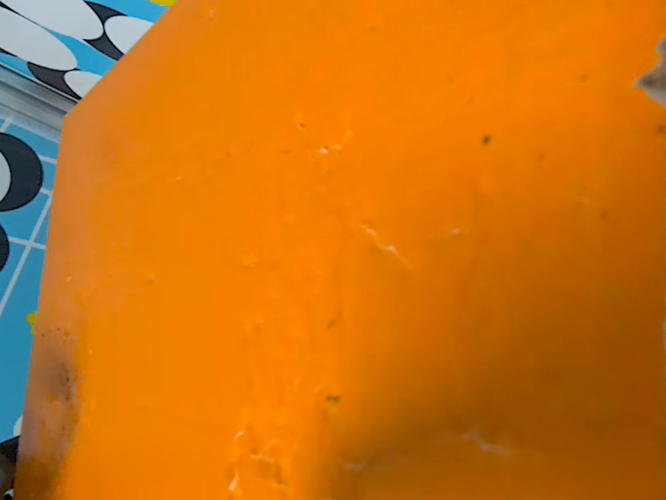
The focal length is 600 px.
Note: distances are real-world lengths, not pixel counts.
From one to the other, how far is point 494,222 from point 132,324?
0.148 meters

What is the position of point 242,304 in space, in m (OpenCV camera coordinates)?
(-0.017, 0.011, 0.135)

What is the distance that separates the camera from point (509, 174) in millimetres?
72

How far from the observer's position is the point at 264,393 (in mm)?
120

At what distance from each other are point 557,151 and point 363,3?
56mm

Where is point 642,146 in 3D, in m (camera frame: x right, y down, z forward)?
(0.032, -0.010, 0.057)

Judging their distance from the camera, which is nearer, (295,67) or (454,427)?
(454,427)

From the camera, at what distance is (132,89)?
0.228 meters

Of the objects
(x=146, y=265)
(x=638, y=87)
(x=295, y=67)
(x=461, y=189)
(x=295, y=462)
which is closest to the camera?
(x=638, y=87)

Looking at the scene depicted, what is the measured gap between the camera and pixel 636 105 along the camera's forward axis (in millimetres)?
58

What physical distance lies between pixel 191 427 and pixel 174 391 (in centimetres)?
1.5

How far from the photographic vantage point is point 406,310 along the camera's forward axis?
0.086m

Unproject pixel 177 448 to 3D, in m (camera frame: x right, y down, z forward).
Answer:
(-0.035, 0.045, 0.155)

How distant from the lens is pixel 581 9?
0.217ft

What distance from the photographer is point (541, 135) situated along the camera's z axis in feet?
0.225

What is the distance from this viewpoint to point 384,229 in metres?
0.094

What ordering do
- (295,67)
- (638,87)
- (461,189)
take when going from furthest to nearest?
(295,67), (461,189), (638,87)

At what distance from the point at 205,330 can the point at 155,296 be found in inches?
1.54

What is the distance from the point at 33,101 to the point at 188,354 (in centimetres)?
64.7

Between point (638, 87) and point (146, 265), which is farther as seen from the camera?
point (146, 265)

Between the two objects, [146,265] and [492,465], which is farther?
[146,265]

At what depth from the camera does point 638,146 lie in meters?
0.057

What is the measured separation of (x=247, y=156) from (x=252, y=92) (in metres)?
0.014
